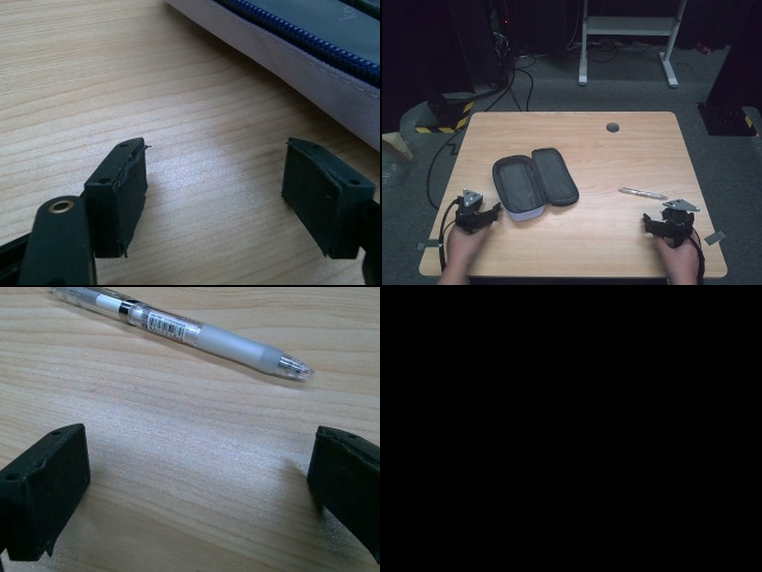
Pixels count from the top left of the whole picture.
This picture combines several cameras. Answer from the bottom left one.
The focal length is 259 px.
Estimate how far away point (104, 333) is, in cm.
13.4
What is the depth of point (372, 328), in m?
0.137
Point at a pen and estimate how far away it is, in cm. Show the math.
Pixel: (181, 328)
Endpoints: (179, 340), (187, 318)
Apparent span = √((187 - 179)² + (340 - 318)²) = 23 px
Actual span ≈ 1.1 cm
Distance = focal length · actual span / apparent span = 259 · 1.1 / 23 = 12.4 cm
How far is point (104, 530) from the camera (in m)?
0.092
